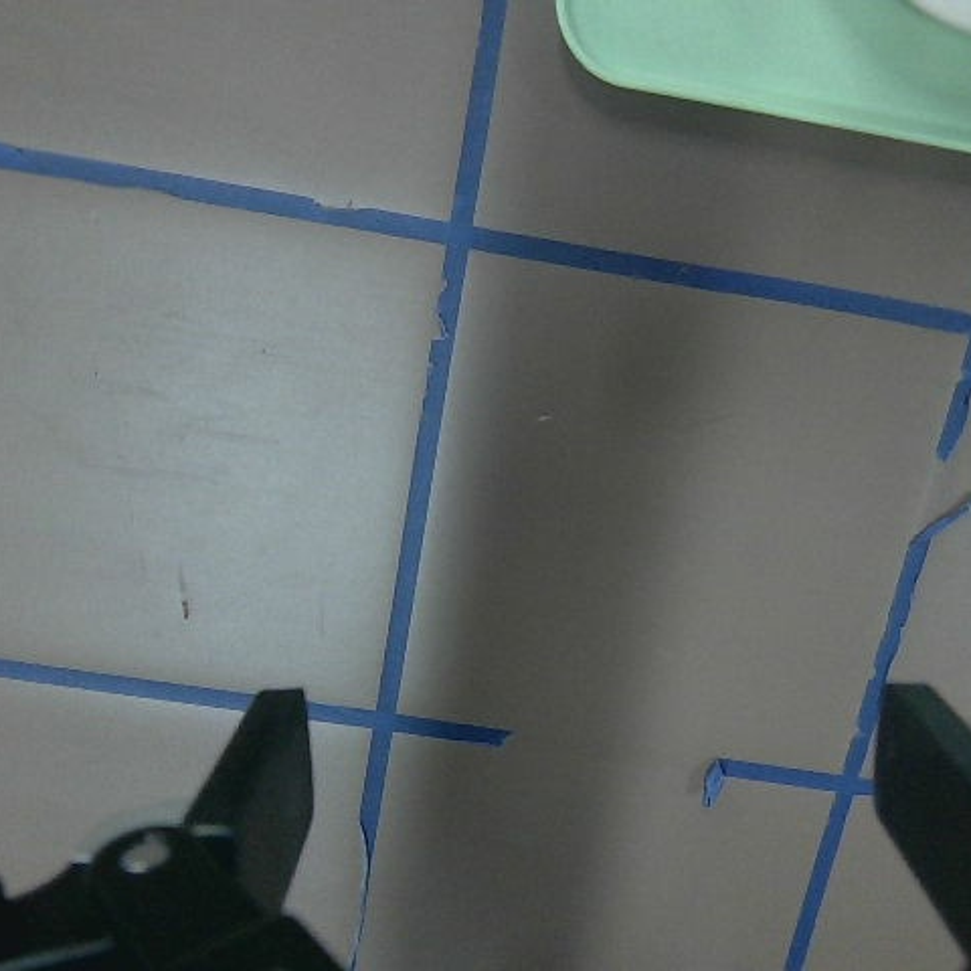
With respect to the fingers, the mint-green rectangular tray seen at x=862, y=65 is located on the right.
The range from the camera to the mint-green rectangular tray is 0.389 metres.
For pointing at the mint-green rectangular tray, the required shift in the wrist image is up.
